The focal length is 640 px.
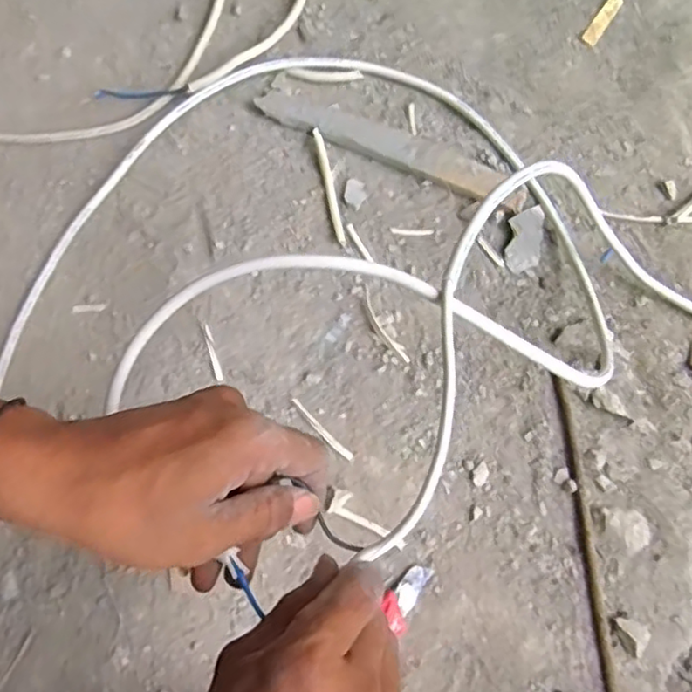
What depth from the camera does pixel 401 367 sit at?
56.7 cm

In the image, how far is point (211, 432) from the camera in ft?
0.93

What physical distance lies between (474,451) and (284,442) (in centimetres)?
29.8

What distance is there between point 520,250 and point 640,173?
143 millimetres

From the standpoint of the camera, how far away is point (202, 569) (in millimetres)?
332

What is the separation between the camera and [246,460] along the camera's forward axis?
11.12 inches

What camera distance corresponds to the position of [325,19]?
0.62 meters

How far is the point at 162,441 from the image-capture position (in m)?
0.28

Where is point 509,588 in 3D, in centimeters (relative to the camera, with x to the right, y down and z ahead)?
(13.7, 20.4, 54.2)

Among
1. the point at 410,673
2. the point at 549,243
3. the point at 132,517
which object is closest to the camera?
the point at 132,517

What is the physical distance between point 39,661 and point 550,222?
576 mm

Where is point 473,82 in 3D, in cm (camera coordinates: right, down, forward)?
(12.4, -25.6, 61.0)

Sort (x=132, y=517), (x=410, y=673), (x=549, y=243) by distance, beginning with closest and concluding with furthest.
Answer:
(x=132, y=517) → (x=410, y=673) → (x=549, y=243)

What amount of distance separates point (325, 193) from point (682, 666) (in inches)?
20.57

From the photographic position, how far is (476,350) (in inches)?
22.28

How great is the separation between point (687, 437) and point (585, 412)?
91 mm

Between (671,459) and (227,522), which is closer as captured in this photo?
(227,522)

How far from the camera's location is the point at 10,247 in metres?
0.57

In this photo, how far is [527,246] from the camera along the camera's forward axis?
1.874ft

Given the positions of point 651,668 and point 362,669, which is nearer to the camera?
point 362,669

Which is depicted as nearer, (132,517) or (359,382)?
(132,517)

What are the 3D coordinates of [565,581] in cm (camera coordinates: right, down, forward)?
(18.5, 19.8, 54.3)

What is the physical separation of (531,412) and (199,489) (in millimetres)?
367
